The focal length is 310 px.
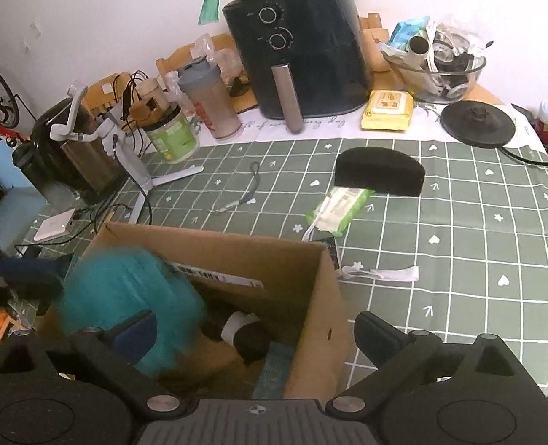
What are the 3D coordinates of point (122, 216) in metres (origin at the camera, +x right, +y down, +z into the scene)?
(-0.329, -0.016, 0.632)

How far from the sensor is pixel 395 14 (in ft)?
2.175

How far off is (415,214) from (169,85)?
674 mm

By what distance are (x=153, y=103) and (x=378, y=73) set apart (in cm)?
54.8

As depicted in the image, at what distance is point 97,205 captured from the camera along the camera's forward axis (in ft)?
2.286

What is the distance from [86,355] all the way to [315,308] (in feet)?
0.495

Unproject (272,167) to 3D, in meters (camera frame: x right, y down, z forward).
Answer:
(-0.003, -0.100, 0.576)

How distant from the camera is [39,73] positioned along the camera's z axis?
1.314 meters

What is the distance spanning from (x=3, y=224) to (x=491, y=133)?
4452 millimetres

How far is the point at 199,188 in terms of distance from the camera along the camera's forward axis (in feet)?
1.977

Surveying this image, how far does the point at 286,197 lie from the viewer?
0.509m

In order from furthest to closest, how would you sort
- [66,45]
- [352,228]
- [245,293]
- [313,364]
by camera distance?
[66,45] > [352,228] > [245,293] > [313,364]

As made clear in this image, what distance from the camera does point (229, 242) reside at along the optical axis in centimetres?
25.0

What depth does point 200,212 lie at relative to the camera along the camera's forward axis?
552 mm

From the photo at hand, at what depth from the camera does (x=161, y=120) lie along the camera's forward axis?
62.0 cm

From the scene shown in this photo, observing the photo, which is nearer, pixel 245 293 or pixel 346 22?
pixel 245 293

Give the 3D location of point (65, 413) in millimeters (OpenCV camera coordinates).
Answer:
(-41, 37, 44)

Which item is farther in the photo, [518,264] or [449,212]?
[449,212]

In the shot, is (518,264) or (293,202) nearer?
(518,264)

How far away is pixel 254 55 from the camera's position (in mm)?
561

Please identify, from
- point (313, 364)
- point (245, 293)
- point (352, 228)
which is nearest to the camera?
point (313, 364)

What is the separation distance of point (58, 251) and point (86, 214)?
0.117 meters

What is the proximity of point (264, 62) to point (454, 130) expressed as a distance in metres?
0.375
